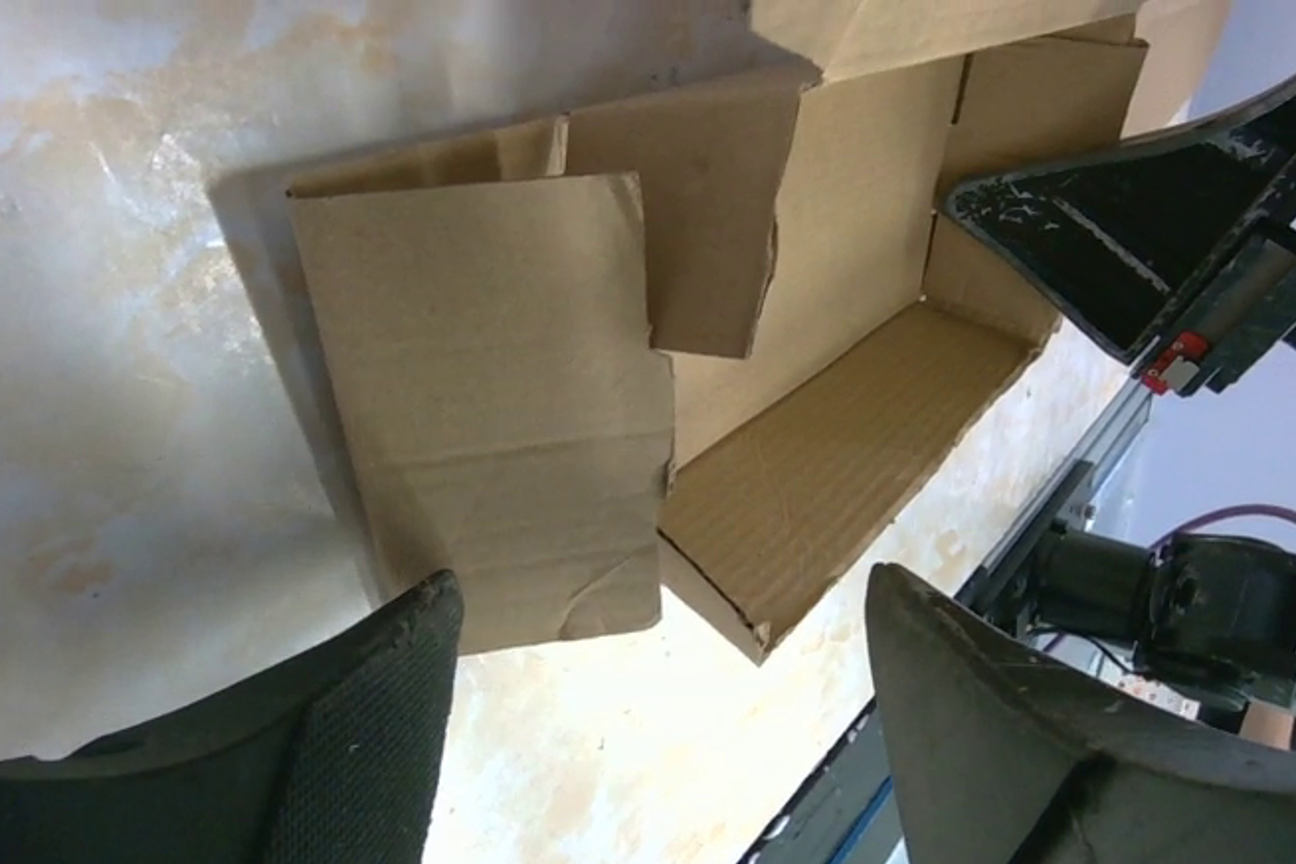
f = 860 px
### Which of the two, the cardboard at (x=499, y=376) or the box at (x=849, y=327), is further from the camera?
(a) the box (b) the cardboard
(a) the box

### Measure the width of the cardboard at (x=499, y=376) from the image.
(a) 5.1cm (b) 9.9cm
(a) 5.1cm

